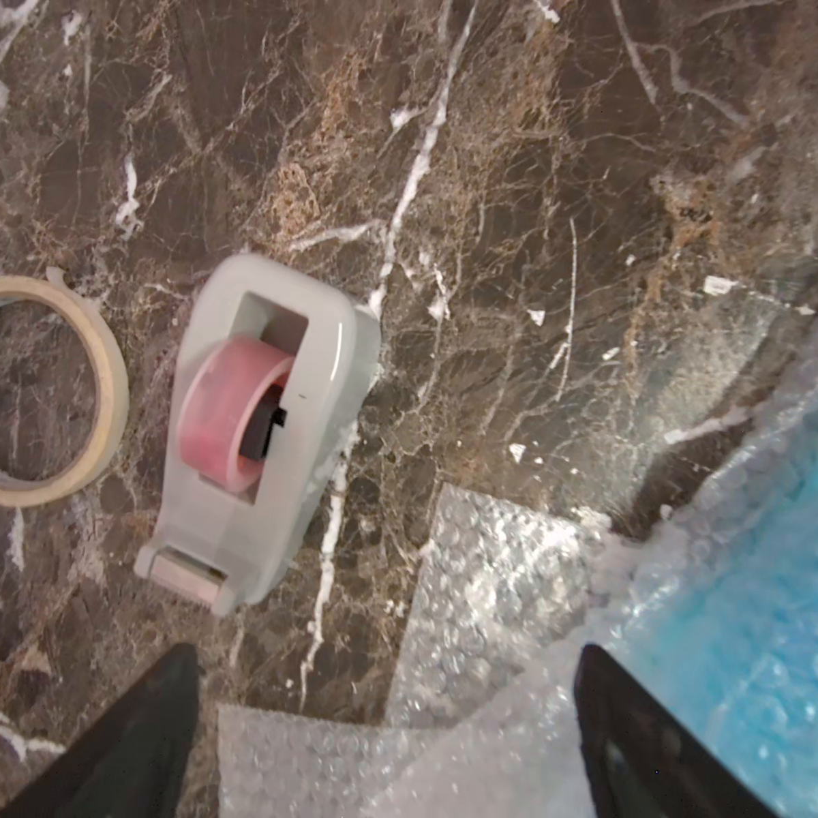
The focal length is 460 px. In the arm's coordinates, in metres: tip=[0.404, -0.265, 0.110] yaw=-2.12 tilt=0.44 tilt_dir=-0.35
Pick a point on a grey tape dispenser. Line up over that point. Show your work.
Grey tape dispenser: pixel (255, 438)
Where the gripper would land: (406, 527)
Error right in the picture ≈ -0.044 m
Error up in the picture ≈ 0.040 m
Picture right, in the arm's axes = (cos(yaw), sin(yaw)) = (cos(-2.12), sin(-2.12)) = (-0.522, -0.853)
Picture up, in the arm's axes = (-sin(yaw), cos(yaw)) = (0.853, -0.522)
Move = error right × picture right + error up × picture up = -0.044 × (-0.522, -0.853) + 0.040 × (0.853, -0.522) = (0.057, 0.017) m
Goal = tip + move = (0.404, -0.265) + (0.057, 0.017) = (0.461, -0.248) m
Length of the move = √(0.057² + 0.017²) = 0.059 m
Lined up to begin with (within 0.02 m)? 0.059 ≥ 0.02, so no
